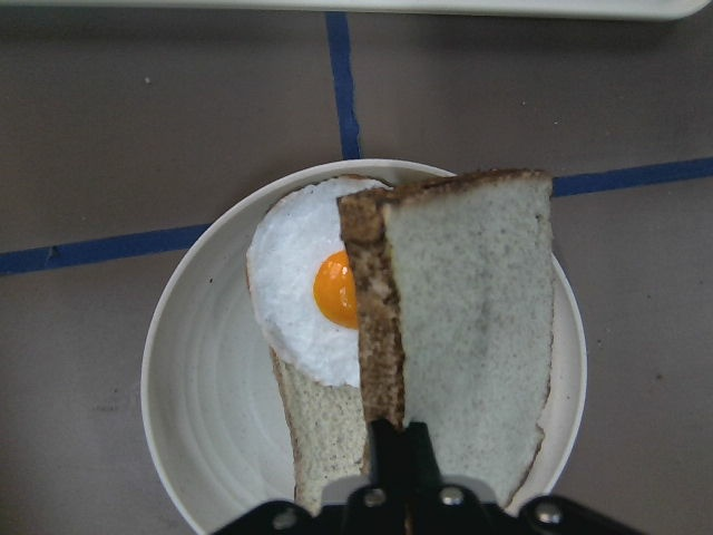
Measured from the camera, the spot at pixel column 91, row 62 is 22.4 centimetres away.
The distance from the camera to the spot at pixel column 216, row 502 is 23.2 centimetres.
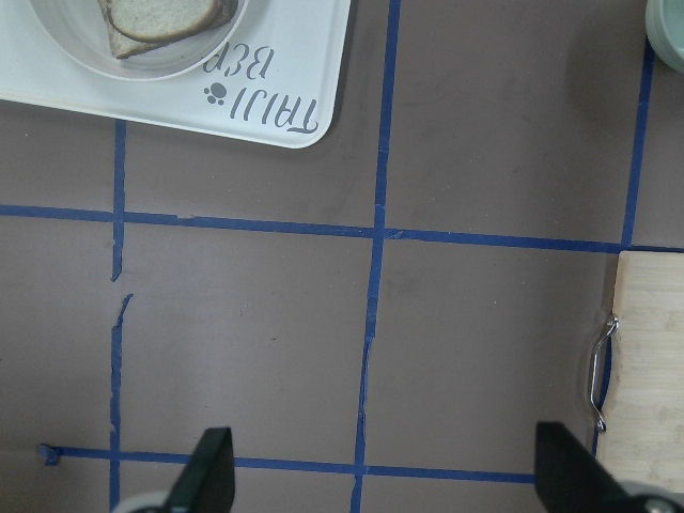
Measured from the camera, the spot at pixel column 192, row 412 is 48.9 centimetres away.
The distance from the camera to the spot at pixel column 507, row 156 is 46.2 centimetres.
